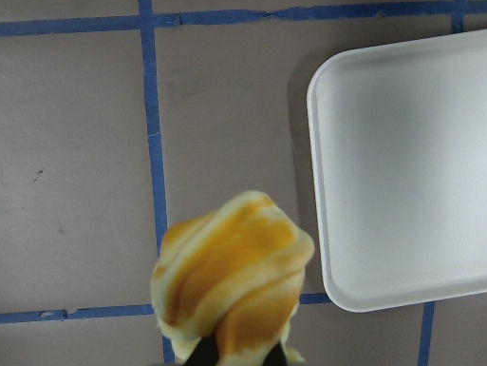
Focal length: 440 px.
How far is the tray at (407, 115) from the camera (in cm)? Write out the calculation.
True span: about 22.4 cm
Edge pixels: (404, 43), (426, 300)
Span in the image = sqrt((426 - 404)^2 + (300 - 43)^2) = 258 px
Distance from the camera = focal length * true span / span in the image = 440 * 22.4 / 258 = 38.2 cm
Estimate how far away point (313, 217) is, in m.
0.374
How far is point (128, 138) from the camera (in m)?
0.350
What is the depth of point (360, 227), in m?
0.376
